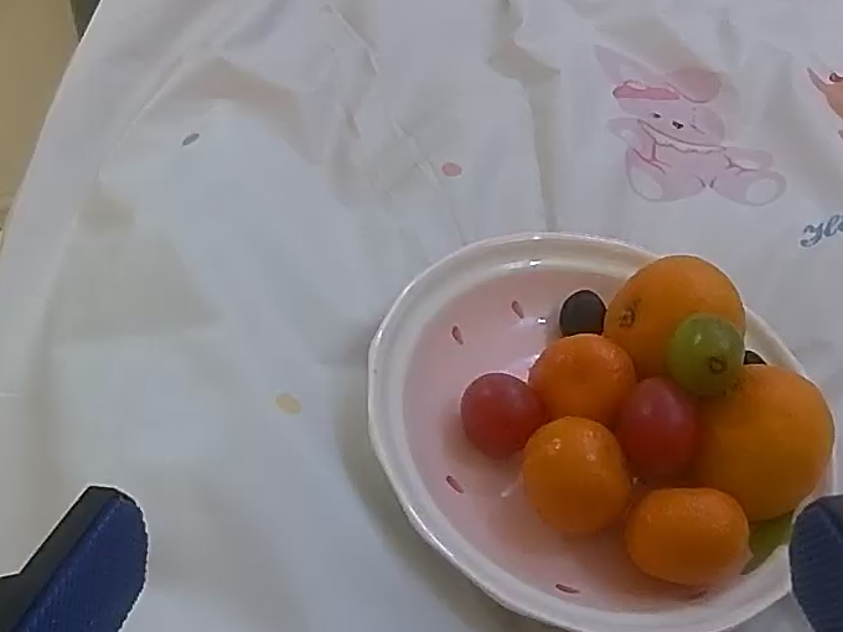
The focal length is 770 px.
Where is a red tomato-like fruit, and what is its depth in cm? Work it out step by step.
Location: (498, 410)
Edge pixels: (471, 444), (525, 382)
Size in pixels = √((525 - 471)² + (444 - 382)²) = 82 px
Physical size ≈ 3.1 cm
Distance from the camera = focal length · physical size / size in pixels = 770 · 3.1 / 82 = 29.1 cm
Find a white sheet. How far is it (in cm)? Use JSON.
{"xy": [382, 35], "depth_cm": 48.0}
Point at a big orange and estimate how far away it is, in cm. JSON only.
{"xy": [767, 433], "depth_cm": 26.3}
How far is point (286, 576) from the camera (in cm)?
23.0
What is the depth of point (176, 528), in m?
0.237
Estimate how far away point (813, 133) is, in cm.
45.3
